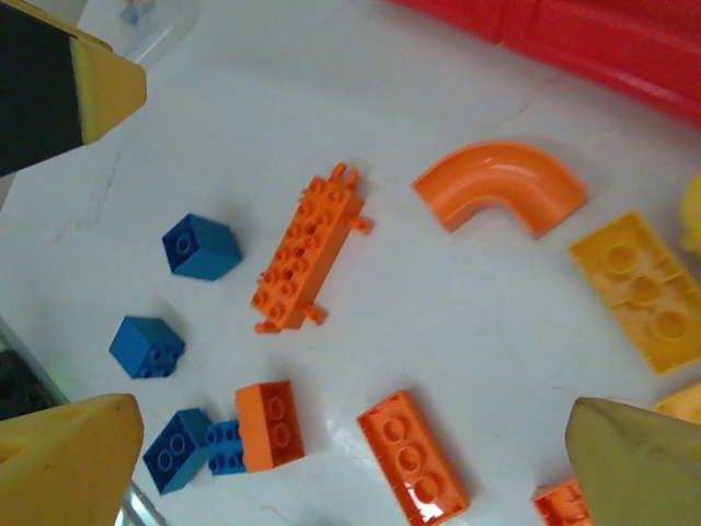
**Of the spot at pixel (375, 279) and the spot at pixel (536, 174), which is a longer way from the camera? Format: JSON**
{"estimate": "spot at pixel (375, 279)"}

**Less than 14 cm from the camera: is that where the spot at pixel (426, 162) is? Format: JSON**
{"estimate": false}

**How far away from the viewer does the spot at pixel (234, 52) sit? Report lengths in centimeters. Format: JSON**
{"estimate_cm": 36.6}

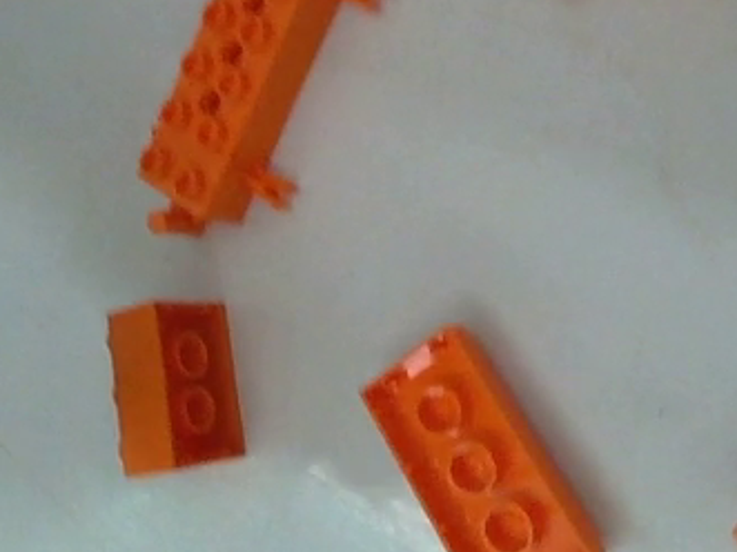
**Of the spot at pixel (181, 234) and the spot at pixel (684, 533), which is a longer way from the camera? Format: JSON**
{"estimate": "spot at pixel (181, 234)"}

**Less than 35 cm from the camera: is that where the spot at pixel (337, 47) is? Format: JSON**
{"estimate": true}

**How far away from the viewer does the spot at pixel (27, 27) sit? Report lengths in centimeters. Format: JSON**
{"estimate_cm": 33.1}

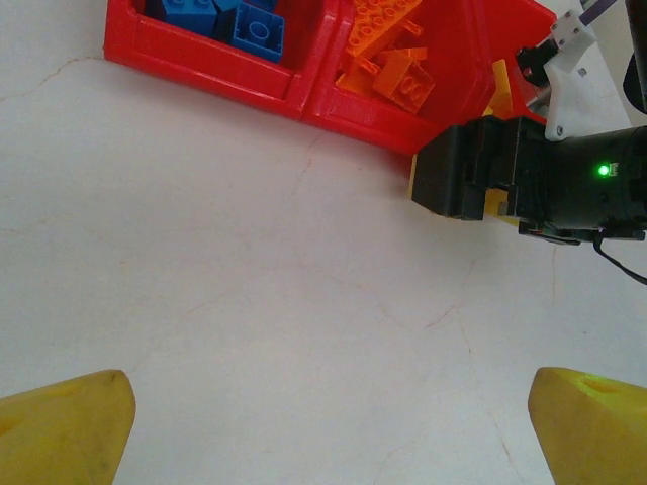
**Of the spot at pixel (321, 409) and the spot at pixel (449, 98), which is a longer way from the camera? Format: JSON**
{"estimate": "spot at pixel (449, 98)"}

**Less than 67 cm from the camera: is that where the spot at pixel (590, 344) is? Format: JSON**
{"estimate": true}

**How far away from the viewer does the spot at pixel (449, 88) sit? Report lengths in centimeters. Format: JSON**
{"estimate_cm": 30.9}

